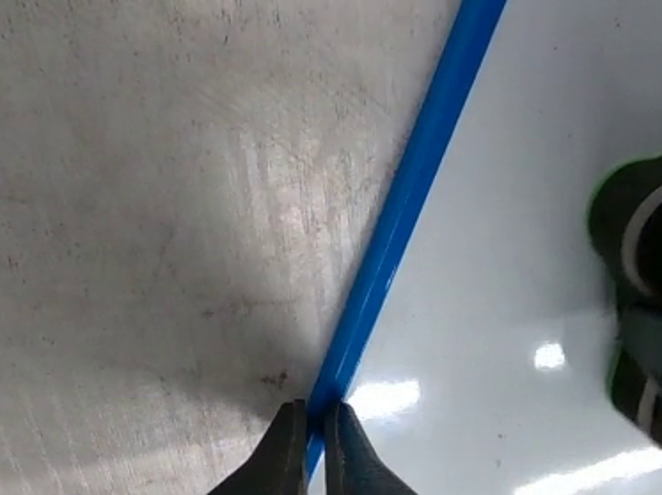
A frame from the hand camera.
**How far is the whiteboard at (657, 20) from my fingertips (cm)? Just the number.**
10.5

